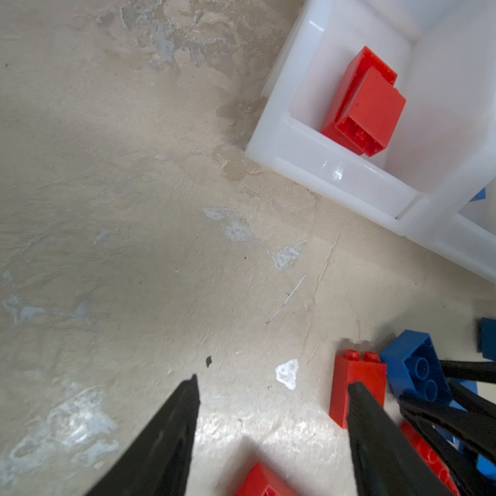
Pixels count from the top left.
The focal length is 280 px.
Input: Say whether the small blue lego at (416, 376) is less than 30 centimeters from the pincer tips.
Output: Yes
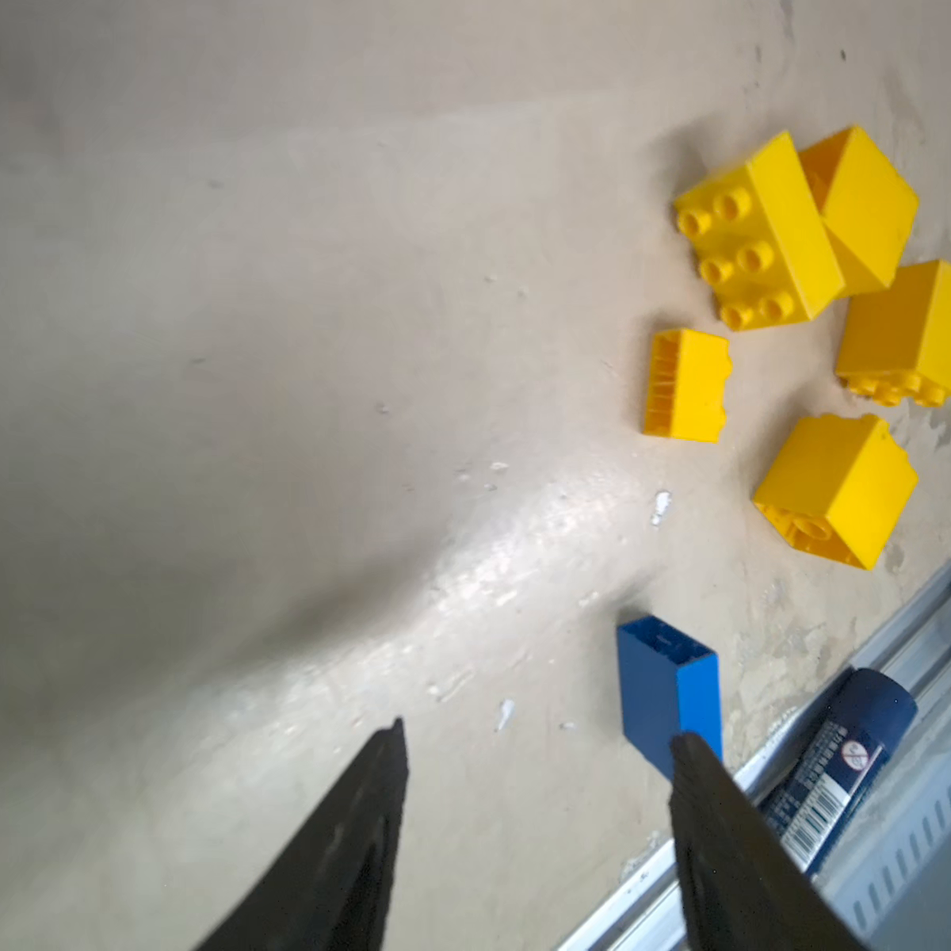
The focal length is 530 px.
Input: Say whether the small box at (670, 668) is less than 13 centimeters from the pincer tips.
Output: Yes
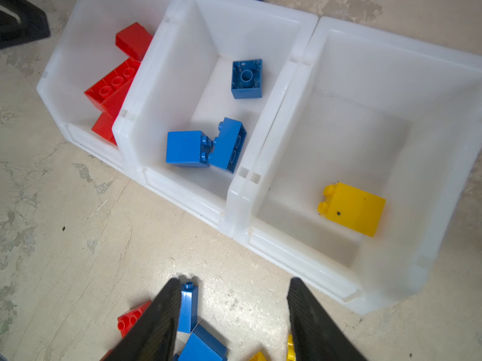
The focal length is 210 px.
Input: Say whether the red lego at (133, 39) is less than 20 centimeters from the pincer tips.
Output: No
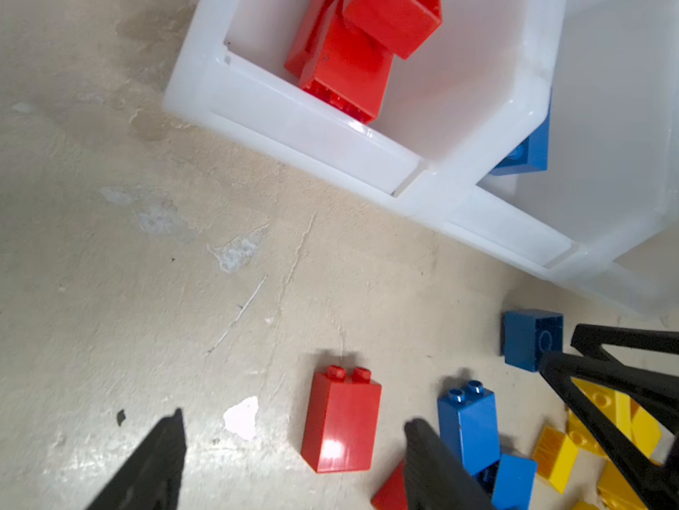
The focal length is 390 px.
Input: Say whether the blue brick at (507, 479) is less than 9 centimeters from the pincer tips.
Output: No
